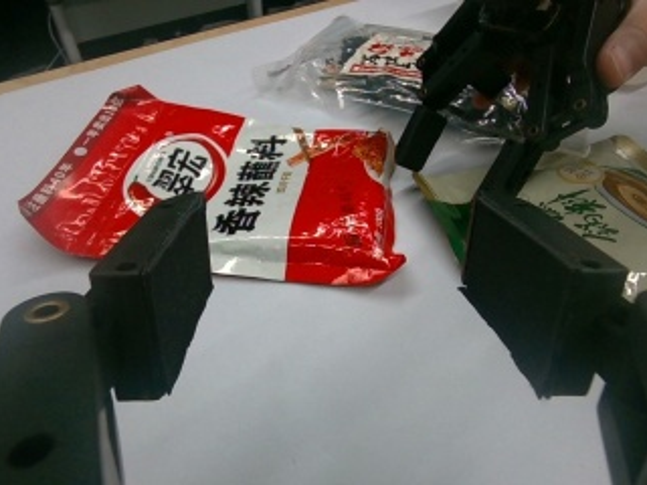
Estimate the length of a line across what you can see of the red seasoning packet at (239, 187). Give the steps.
Physical size ≈ 21.4 cm
Edges: (56, 165), (391, 207)
Apparent size = √((391 - 56)² + (207 - 165)²) = 338 px
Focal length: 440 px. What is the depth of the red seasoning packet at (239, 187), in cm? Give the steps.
Depth = focal length · physical size / apparent size = 440 · 21.4 / 338 = 27.9 cm
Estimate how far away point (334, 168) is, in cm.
29.0
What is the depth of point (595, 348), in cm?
7.6
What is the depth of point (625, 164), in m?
0.297
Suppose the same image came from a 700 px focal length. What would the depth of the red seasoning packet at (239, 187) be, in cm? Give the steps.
Depth = focal length · physical size / apparent size = 700 · 21.4 / 338 = 44.3 cm
